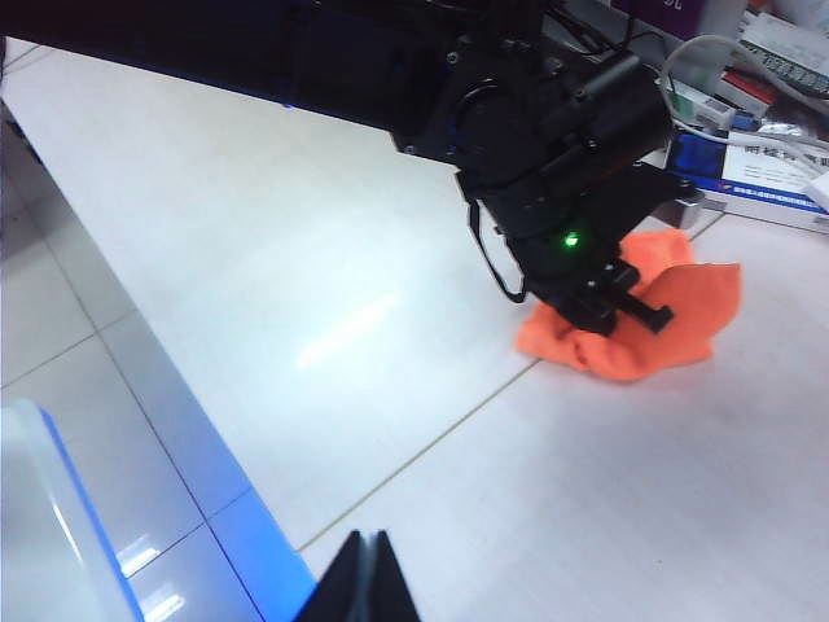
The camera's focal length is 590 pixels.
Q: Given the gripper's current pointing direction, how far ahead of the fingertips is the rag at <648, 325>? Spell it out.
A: twenty-seven centimetres
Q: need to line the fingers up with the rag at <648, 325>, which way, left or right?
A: right
